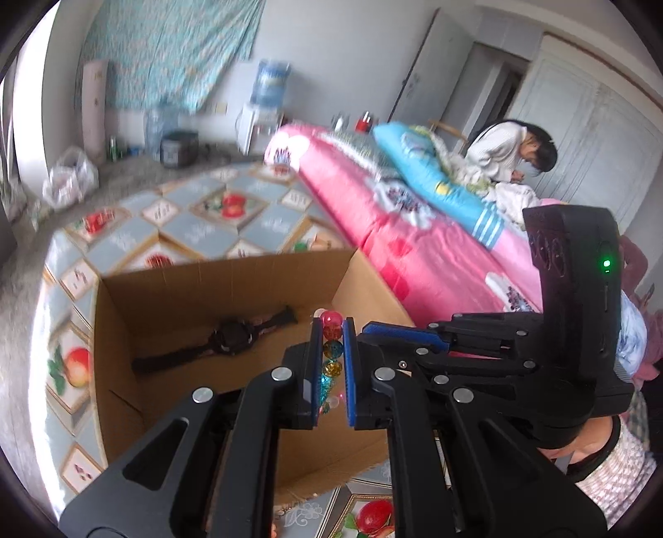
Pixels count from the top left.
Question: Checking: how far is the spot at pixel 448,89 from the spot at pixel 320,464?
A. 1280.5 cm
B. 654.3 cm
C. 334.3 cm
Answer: C

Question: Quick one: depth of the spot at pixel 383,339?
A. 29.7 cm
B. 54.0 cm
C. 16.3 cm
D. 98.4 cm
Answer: C

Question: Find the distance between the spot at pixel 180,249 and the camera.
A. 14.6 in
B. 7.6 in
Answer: A

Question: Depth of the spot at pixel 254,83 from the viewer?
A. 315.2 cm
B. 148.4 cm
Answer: B

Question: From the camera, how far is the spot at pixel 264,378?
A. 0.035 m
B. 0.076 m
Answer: B

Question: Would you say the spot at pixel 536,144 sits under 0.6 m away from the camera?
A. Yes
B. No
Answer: B

